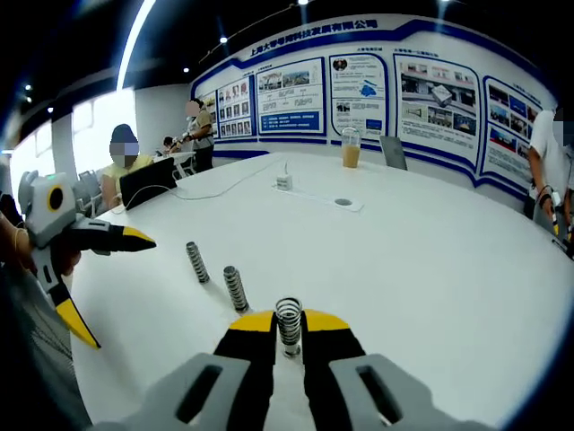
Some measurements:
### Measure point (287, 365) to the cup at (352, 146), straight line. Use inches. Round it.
approx 30 inches

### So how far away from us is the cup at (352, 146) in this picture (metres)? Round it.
0.70 metres or so.

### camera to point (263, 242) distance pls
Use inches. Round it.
Around 12 inches.

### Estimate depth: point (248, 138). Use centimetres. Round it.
Close to 296 centimetres.

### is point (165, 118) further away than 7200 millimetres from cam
no

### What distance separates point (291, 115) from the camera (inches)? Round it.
It's roughly 90 inches from the lens.

